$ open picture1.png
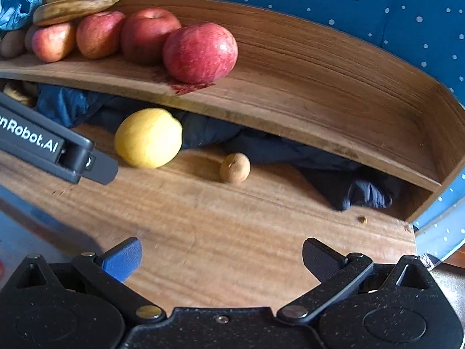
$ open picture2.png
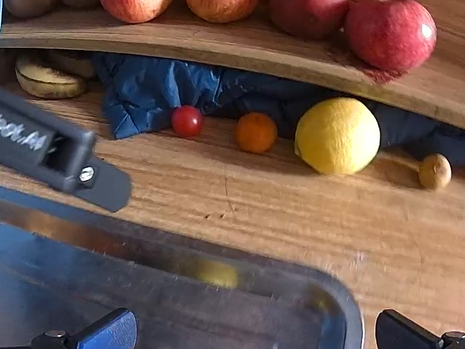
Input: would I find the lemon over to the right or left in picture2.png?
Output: right
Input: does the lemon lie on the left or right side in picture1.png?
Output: left
